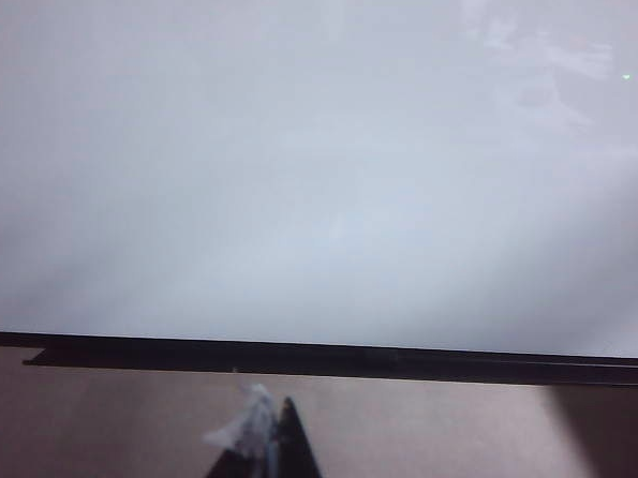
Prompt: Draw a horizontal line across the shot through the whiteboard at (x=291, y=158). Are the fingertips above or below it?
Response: below

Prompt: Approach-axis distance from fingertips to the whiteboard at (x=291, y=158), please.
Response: 30.0 cm

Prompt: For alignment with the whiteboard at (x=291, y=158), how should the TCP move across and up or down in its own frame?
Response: left by 1.8 cm and down by 6.4 cm

